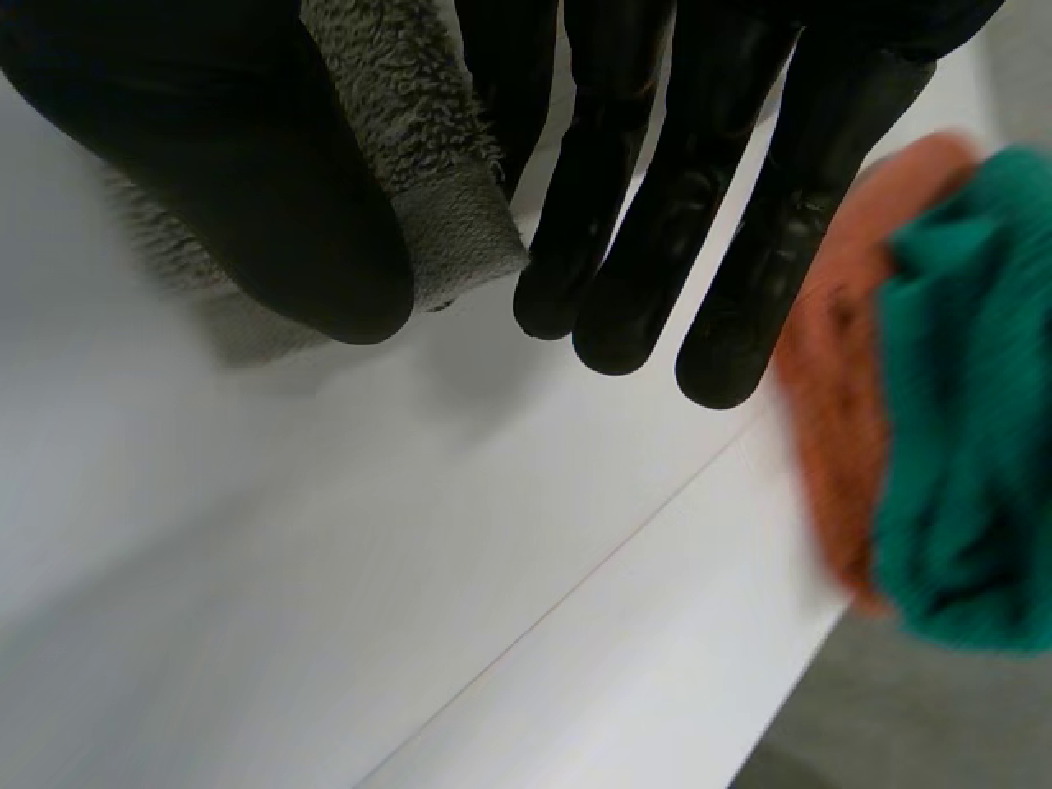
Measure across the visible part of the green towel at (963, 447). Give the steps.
Physical size ≈ 20.5 cm
Endpoints: (963, 188), (963, 646)
Size in pixels = 646 − 188 = 458 px
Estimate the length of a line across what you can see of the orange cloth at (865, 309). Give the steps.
Physical size ≈ 19.4 cm
Endpoints: (817, 531), (899, 154)
Size in pixels = √((899 − 817)² + (531 − 154)²) = 386 px
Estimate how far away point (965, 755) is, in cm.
87.7
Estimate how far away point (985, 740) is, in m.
0.845
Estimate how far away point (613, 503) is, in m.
0.238
